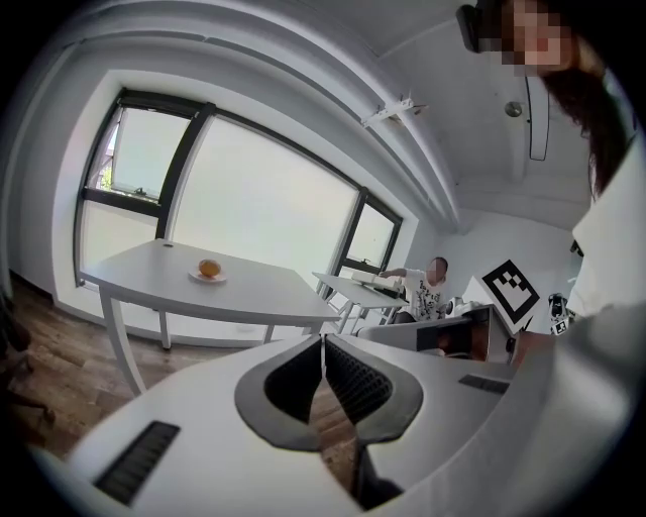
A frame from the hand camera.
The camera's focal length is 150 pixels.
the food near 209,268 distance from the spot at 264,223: 84.3 centimeters.
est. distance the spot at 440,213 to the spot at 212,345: 293.1 centimeters.
